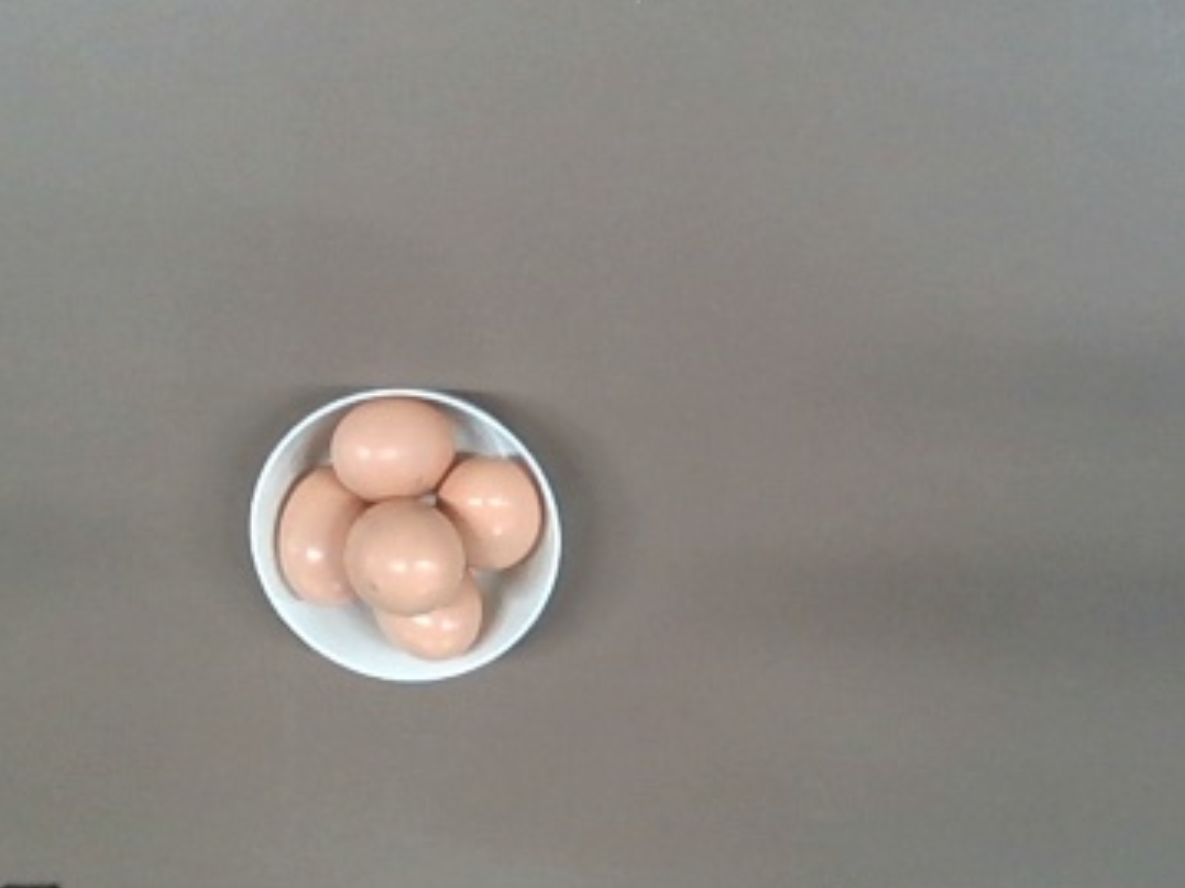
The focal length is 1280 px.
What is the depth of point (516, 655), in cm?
55.1
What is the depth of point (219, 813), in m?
0.583
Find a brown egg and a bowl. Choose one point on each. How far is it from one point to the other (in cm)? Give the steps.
Brown egg: at (496, 503), depth ~ 48.2 cm
Bowl: at (335, 632), depth ~ 50.7 cm
Gap in the image plane ~ 8.3 cm
Depth gap = 50.7 - 48.2 = 2.5 cm
Distance = sqrt(gap in the image plane**2 + depth gap**2) = sqrt(8.3**2 + 2.5**2) = 8.7 cm
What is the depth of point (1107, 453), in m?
0.513
